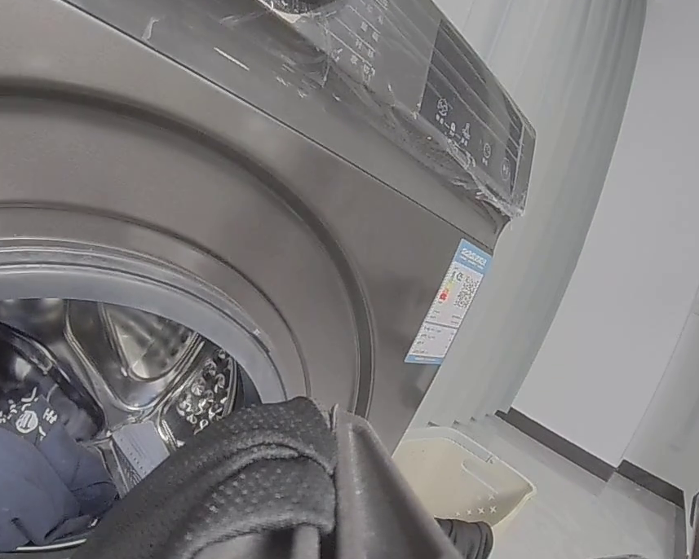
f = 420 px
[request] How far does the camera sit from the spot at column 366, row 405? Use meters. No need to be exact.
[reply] 0.34 m
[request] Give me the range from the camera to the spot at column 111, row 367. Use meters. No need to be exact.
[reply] 0.50 m
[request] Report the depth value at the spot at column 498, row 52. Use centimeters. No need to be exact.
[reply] 111 cm
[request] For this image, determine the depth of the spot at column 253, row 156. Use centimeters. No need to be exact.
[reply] 19 cm
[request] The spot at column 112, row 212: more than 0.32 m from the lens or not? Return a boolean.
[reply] false
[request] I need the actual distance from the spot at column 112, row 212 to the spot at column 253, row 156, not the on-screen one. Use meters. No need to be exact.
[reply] 0.07 m
